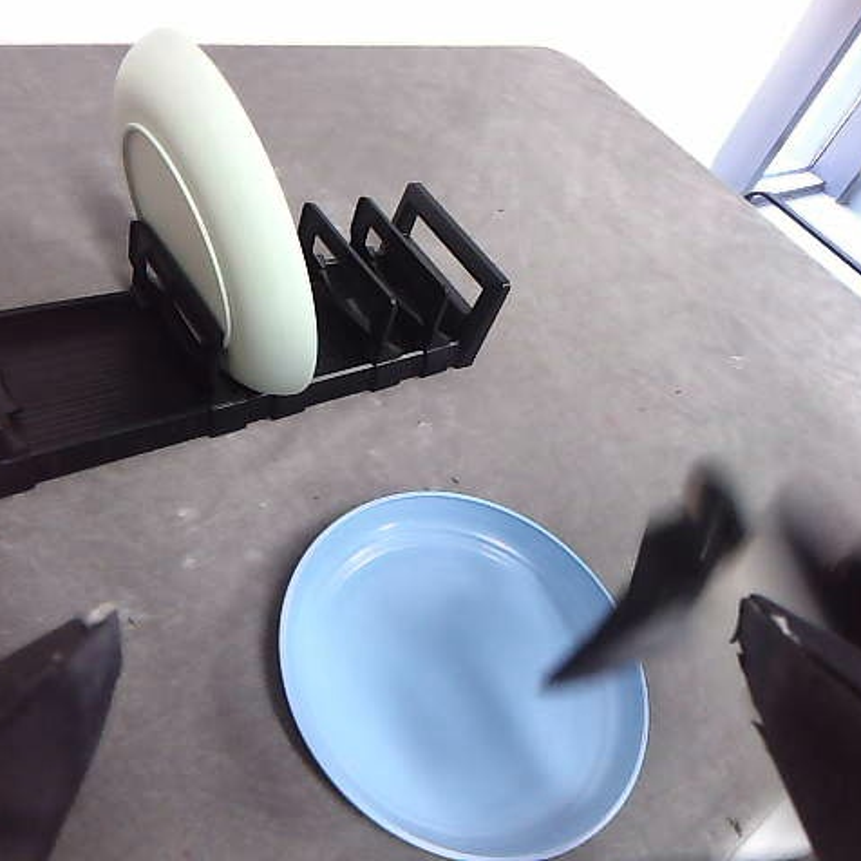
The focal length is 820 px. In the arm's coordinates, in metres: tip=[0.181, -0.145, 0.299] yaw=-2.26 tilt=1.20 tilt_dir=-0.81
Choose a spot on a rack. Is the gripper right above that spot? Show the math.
Rack: at (163, 373)
Going straight down, the gripper lands: below the image
Error right in the image ≈ -0.096 m
Error up in the image ≈ 0.321 m
Image right, in the arm's axes = (cos(yaw), sin(yaw)) = (cos(-2.26), sin(-2.26)) = (-0.636, -0.772)
Image up, in the arm's axes = (-sin(yaw), cos(yaw)) = (0.772, -0.636)
Move = error right × image right + error up × image up = -0.096 × (-0.636, -0.772) + 0.321 × (0.772, -0.636) = (0.309, -0.130) m
Goal = tip + move = (0.181, -0.145) + (0.309, -0.130) = (0.490, -0.275) m
Distance to move = √(0.309² + (-0.130)²) = 0.335 m
Lined up (within 0.02 m)? 0.335 ≥ 0.02, so no
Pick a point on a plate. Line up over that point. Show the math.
Plate: at (463, 670)
Going straight down, the gripper lands: below the image
Error right in the image ≈ 0.097 m
Error up in the image ≈ 0.163 m
Image right, in the arm's axes = (cos(yaw), sin(yaw)) = (cos(-2.26), sin(-2.26)) = (-0.636, -0.772)
Image up, in the arm's axes = (-sin(yaw), cos(yaw)) = (0.772, -0.636)
Move = error right × image right + error up × image up = 0.097 × (-0.636, -0.772) + 0.163 × (0.772, -0.636) = (0.064, -0.179) m
Goal = tip + move = (0.181, -0.145) + (0.064, -0.179) = (0.245, -0.324) m
Distance to move = √(0.064² + (-0.179)²) = 0.190 m
Already lined up (within 0.02 m)? 0.190 ≥ 0.02, so no
